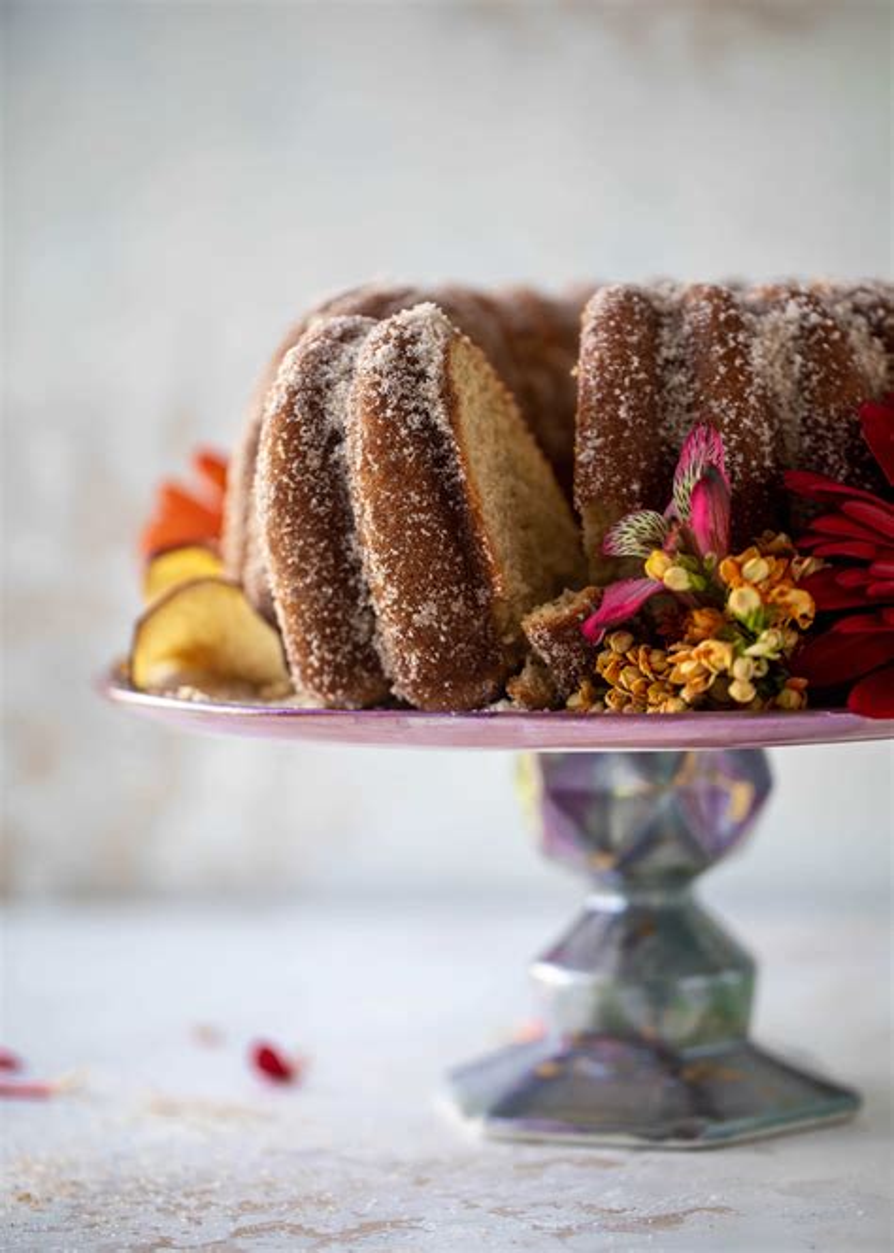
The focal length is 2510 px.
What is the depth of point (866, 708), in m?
0.54
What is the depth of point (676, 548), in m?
0.56
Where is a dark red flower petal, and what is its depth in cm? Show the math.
Pixel: (823, 487)
Edges: (783, 478), (877, 499)
Span in pixels = √((877 - 783)² + (499 - 478)²) = 96 px
Actual span ≈ 2.2 cm
Depth = focal length · actual span / span in pixels = 2510 · 2.2 / 96 = 57.5 cm
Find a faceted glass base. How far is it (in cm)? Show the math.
Pixel: (642, 1093)
Edges: (453, 1089), (857, 1101)
Span in pixels = √((857 - 453)² + (1101 - 1089)²) = 404 px
Actual span ≈ 10.4 cm
Depth = focal length · actual span / span in pixels = 2510 · 10.4 / 404 = 64.6 cm
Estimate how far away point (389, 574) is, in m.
0.58
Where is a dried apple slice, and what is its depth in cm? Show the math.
Pixel: (206, 642)
Edges: (134, 634), (281, 650)
Span in pixels = √((281 - 134)² + (650 - 634)²) = 148 px
Actual span ≈ 3.7 cm
Depth = focal length · actual span / span in pixels = 2510 · 3.7 / 148 = 62.8 cm
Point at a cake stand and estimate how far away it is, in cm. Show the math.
Pixel: (629, 925)
Edges: (464, 716), (776, 1129)
Span in pixels = √((776 - 464)² + (1129 - 716)²) = 518 px
Actual span ≈ 13.4 cm
Depth = focal length · actual span / span in pixels = 2510 · 13.4 / 518 = 64.9 cm
